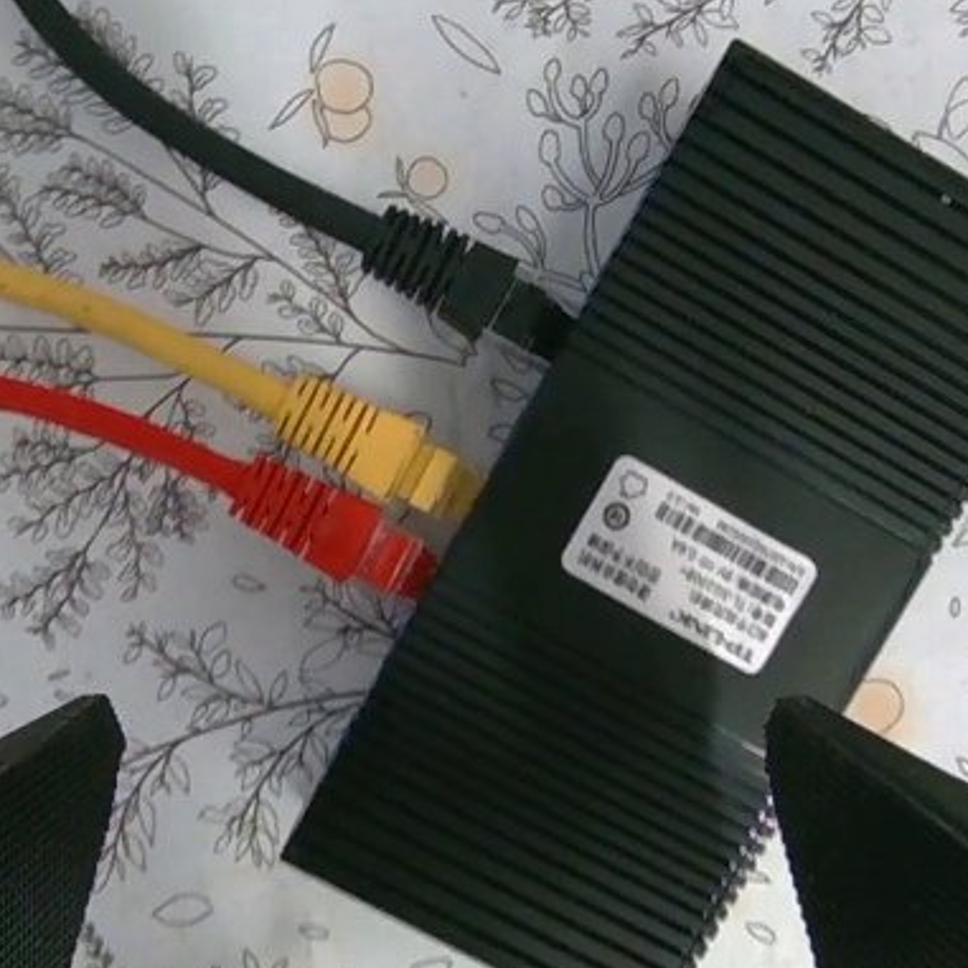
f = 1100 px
how far away is the red plug from the camera in this shot
A rough figure will do.
about 169 mm
how far away is the black TP-Link switch from the camera in this shot
A rough figure will do.
about 162 mm
Before I do anything, I need to know how wide the black TP-Link switch is. A rough figure will do.
about 65 mm
how far is it the black TP-Link switch at x=834, y=303 to the red plug at x=295, y=509
A rough figure will do.
about 87 mm
